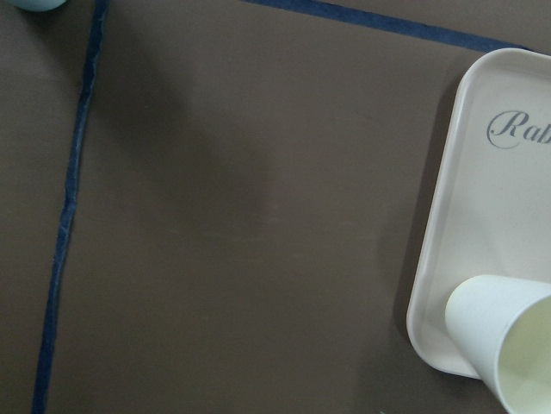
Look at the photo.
Operator: what depth is the surface at [349, 394] at
Robot: about 11.0 inches
Operator: What distance separates the surface at [86, 323] from the camera?
Robot: about 10.8 inches
Operator: I'd like to know the distance between the surface at [349, 394] and the surface at [86, 323].
Robot: about 7.4 inches
Operator: How far is the surface at [64, 16] away from the surface at [487, 75]?
Robot: about 11.1 inches
